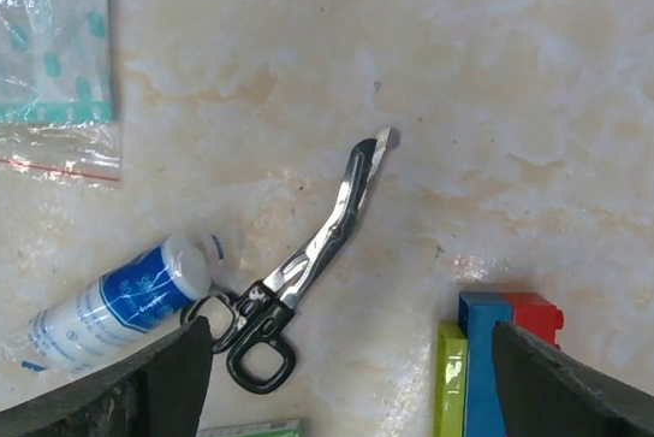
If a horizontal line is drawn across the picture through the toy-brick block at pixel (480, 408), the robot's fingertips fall above it.
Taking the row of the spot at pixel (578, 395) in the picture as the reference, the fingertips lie above it.
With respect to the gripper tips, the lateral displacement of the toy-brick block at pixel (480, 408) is 5.6 cm to the right.
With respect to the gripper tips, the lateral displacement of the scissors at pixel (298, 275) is 2.8 cm to the left.
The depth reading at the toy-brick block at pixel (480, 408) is 23.3 cm.
